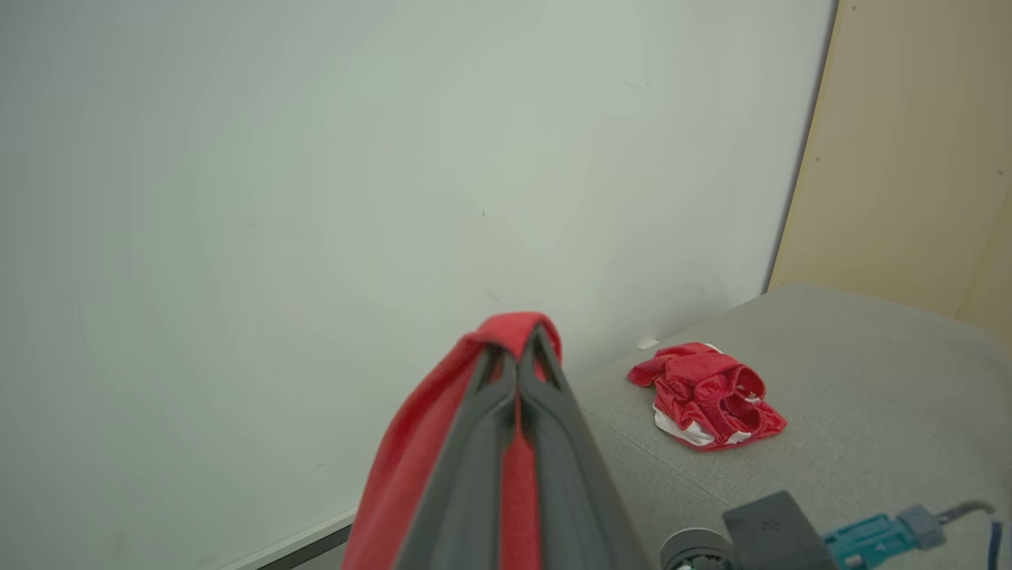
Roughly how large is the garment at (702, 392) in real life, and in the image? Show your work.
Real span ≈ 16.4 cm
Opposite edges: (674, 346), (736, 446)
Span in pixels = sqrt((736 - 674)^2 + (446 - 346)^2) = 118 px
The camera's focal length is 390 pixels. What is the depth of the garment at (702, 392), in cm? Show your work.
Depth = focal length * real span / span in pixels = 390 * 16.4 / 118 = 54.2 cm
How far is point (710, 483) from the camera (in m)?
0.48
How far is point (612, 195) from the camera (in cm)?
90.2
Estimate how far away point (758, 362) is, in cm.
68.0
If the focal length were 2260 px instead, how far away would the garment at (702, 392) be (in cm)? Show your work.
Depth = focal length * real span / span in pixels = 2260 * 16.4 / 118 = 314.1 cm
